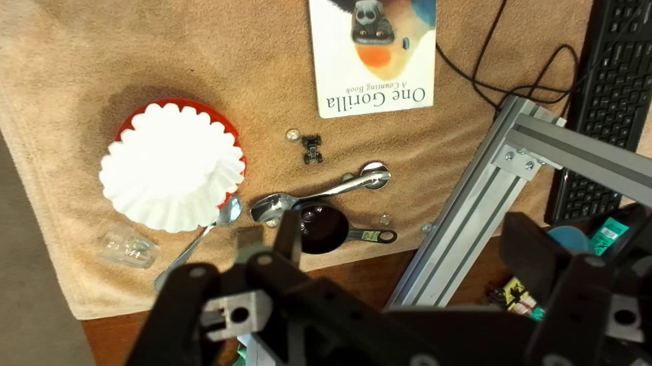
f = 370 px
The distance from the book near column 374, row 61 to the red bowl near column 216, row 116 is 21 centimeters.
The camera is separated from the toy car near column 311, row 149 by 51 centimeters.
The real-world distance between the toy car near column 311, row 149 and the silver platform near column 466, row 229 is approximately 27 centimeters.
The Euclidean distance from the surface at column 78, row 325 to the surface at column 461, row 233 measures 148 centimeters.
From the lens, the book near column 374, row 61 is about 48 centimeters away.
